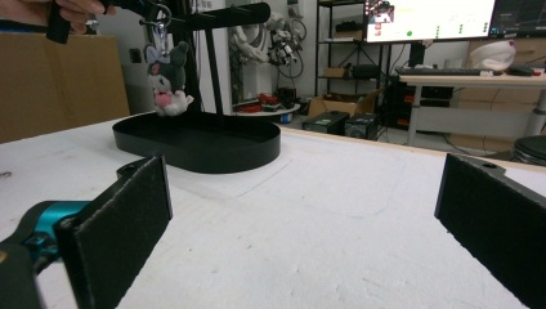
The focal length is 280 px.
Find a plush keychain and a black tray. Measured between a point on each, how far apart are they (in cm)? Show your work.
Plush keychain: at (165, 65), depth ≈ 46.8 cm
Black tray: at (207, 143), depth ≈ 44.5 cm
Offset across the image ≈ 15.4 cm
Depth offset = 46.8 - 44.5 = 2.3 cm
Distance = sqrt(offset across the image^2 + depth offset^2) = sqrt(15.4^2 + 2.3^2) = 15.6 cm
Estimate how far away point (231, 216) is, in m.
0.251
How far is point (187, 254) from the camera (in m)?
0.207
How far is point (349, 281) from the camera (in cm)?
17.9
